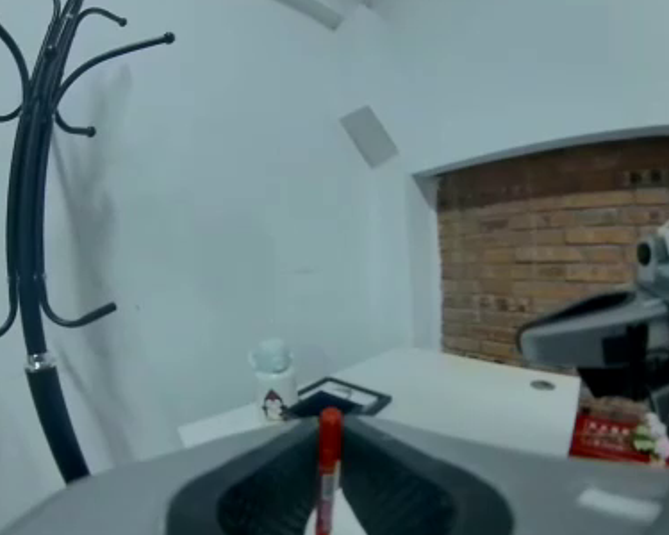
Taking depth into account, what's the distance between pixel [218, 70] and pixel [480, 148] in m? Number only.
0.806
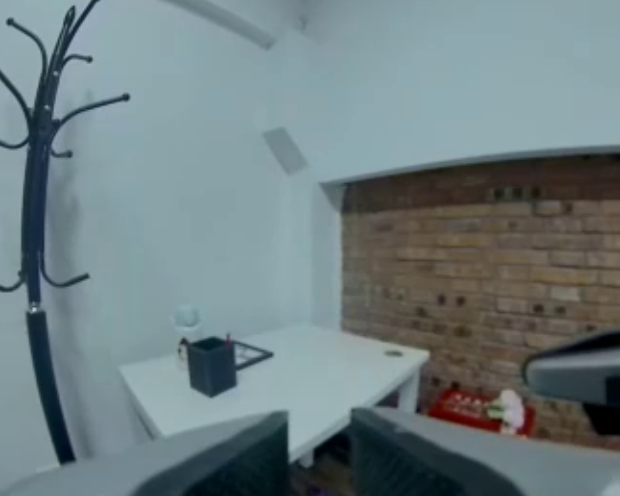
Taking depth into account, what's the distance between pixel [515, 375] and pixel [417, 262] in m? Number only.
0.566
